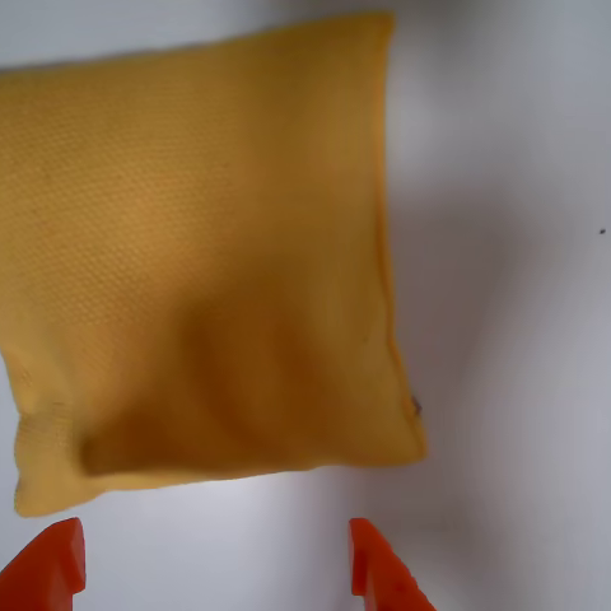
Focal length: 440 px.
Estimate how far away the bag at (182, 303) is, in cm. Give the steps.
True size ≈ 9.7 cm
Endpoints: (147, 55), (207, 480)
Size in the image = sqrt((207 - 147)^2 + (480 - 55)^2) = 429 px
Distance = focal length * true size / size in the image = 440 * 9.7 / 429 = 9.9 cm
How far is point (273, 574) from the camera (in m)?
0.142
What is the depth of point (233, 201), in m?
0.094
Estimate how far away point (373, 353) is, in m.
0.112
